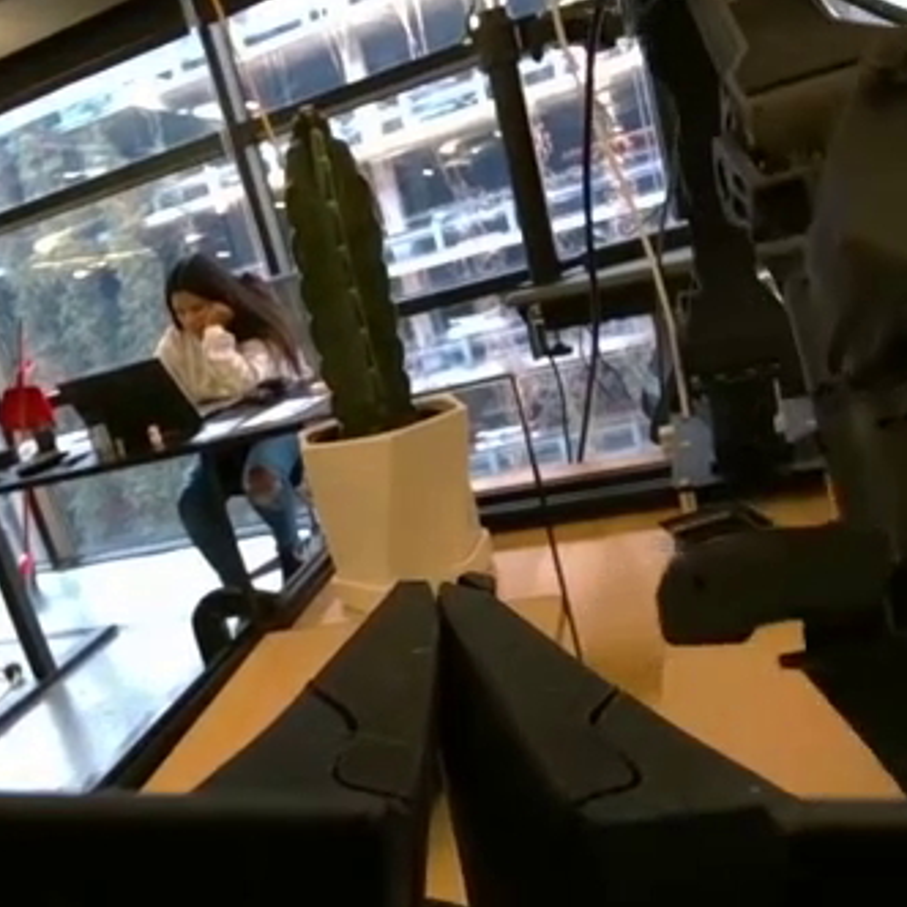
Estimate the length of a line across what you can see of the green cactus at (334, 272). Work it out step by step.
Actual span ≈ 6.0 cm
Opposite edges: (302, 279), (382, 264)
Apparent span = √((382 − 302)² + (279 − 264)²) = 81 px
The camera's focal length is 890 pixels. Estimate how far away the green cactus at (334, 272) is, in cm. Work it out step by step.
Depth = focal length × actual span ÷ apparent span = 890 × 6.0 ÷ 81 = 65.9 cm
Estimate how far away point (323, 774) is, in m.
0.059
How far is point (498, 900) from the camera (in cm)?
7.5
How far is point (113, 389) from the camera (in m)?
2.197
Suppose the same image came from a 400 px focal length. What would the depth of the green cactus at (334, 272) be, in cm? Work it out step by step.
Depth = focal length × actual span ÷ apparent span = 400 × 6.0 ÷ 81 = 29.6 cm
